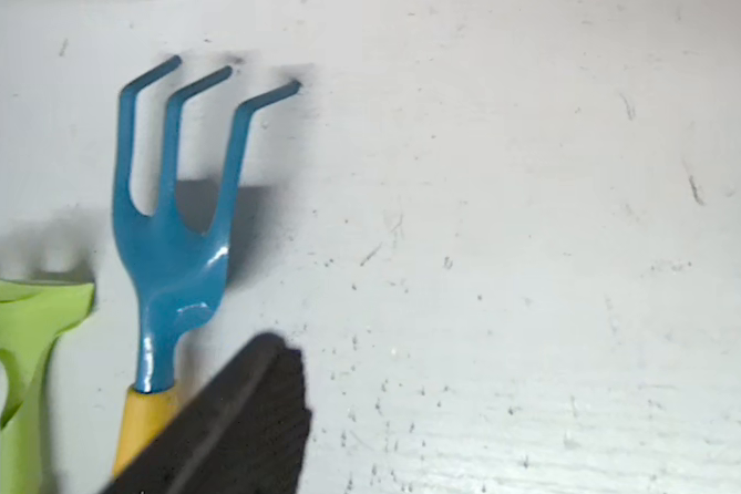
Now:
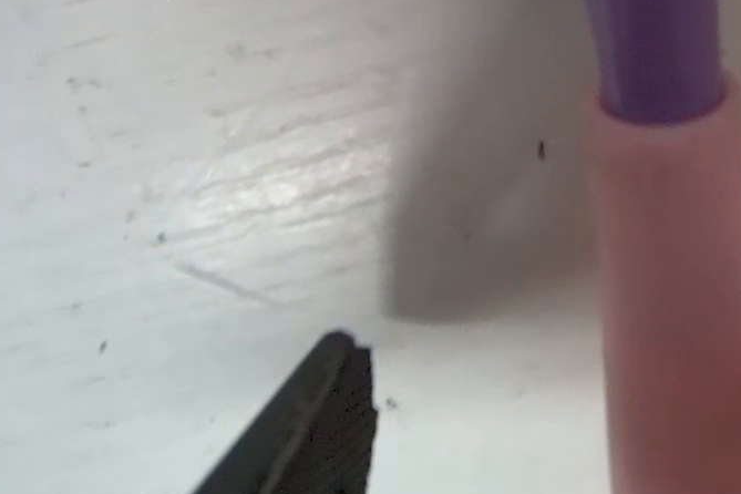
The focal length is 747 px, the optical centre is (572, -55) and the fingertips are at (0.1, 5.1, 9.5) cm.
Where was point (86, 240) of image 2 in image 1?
[630, 482]
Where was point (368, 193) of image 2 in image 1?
out of view
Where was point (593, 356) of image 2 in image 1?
out of view
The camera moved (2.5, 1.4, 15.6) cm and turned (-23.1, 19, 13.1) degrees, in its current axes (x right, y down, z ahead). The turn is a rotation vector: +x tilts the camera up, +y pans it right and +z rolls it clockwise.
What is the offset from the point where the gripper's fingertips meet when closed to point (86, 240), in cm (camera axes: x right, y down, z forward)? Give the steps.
Match in image 1: (630, 482)
Lens distortion: small
Without the rotation = (630, 482) rotated by (23.1, -19, -13.1) degrees = (460, 119)
Disparity in x = 460 − 86 = 374 px
Pixels from centre = 460 − 572 = -112 px
Depth = (focal length × move right − pixels from centre × move ahead) ÷ disparity = (747 × 2.5 − (-112) × 15.6) ÷ 374 = (1867.5 − (-1747.2)) ÷ 374 = 3614.7 ÷ 374 = 9.7 cm
Right of the camera ≈ -6.3 cm
Down from the camera ≈ 3.6 cm
From the fingertips = (right, down, depth) − fingertips = (-6.3, 3.6, 9.7) − (0.1, 5.1, 9.5) = (-6.4, -1.5, 0.2) cm
If I closed now, would that point be between the fingertips? no
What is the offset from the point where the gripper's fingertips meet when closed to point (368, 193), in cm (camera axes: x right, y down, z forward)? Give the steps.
Match in image 1: out of view, so can't triangulate
Estimated depth ≈ 10.2 cm
Right of the camera ≈ -2.8 cm
Down from the camera ≈ 3.2 cm
From the fingertips = (right, down, depth) − fingertips = (-2.8, 3.2, 10.2) − (0.1, 5.1, 9.5) = (-2.9, -1.9, 0.7) cm
If I closed now, would that point be between the fingertips? maybe
